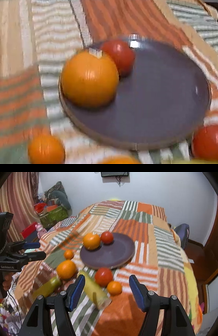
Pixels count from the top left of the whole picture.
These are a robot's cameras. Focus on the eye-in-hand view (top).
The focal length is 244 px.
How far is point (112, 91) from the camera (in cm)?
28.1
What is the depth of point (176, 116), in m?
0.283
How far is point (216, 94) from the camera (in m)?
0.312
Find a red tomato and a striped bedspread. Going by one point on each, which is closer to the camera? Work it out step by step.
Red tomato: pixel (119, 55), depth ≈ 30.3 cm
Striped bedspread: pixel (2, 64), depth ≈ 34.2 cm
Comparison: 30.3 < 34.2
Answer: red tomato
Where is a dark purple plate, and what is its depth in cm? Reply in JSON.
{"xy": [159, 111], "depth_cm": 29.0}
